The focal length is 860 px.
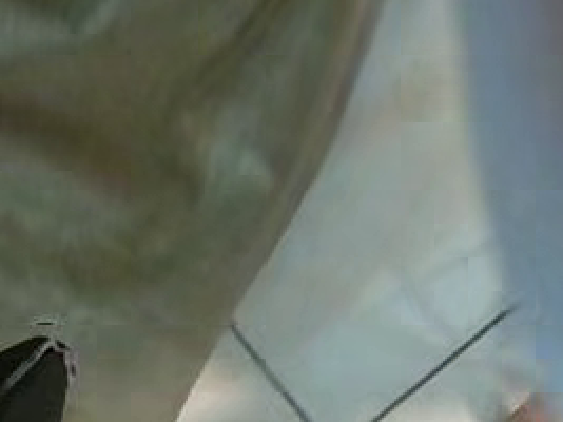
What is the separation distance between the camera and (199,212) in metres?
0.336

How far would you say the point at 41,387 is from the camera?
10.0 centimetres

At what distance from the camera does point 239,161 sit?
0.339 m

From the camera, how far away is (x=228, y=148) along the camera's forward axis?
0.336 m

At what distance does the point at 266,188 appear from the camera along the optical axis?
349 millimetres

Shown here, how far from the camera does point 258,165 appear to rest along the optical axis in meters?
0.345

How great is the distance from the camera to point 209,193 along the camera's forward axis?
336mm
